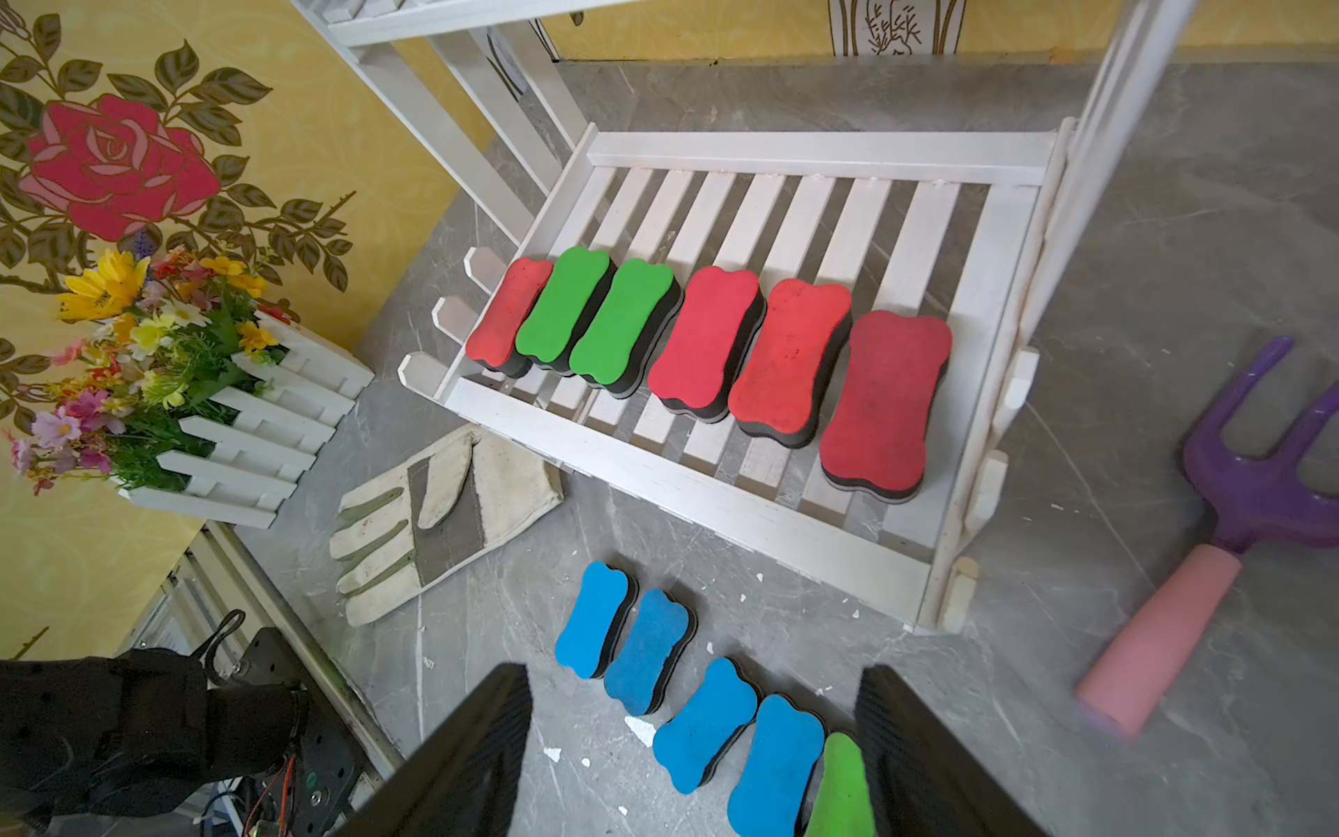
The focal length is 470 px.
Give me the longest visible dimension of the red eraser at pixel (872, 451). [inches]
2.8
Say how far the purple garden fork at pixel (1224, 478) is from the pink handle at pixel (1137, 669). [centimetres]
11.2
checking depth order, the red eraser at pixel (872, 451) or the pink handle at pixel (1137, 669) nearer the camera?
red eraser
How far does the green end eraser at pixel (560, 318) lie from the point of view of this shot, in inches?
10.6
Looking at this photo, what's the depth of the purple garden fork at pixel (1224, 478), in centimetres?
25.2
